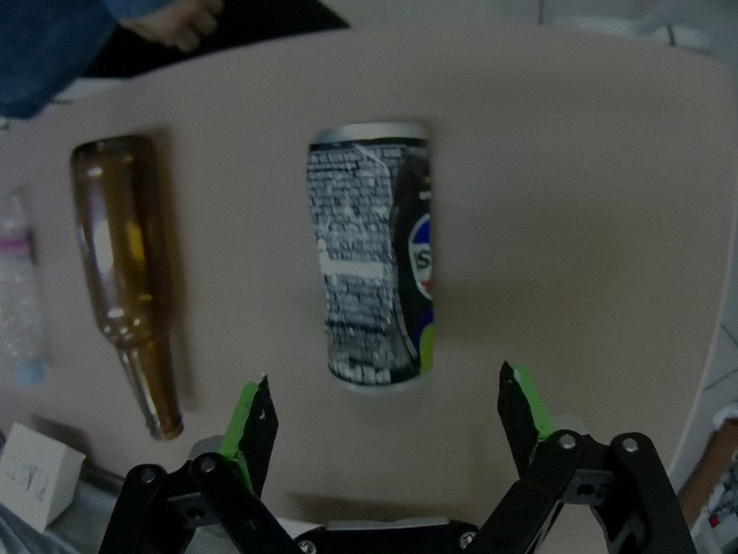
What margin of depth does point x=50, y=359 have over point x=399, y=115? 125mm
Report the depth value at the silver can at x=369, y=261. 171mm
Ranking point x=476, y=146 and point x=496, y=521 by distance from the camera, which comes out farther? point x=476, y=146
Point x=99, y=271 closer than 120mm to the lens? no
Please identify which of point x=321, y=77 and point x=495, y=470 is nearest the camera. point x=321, y=77
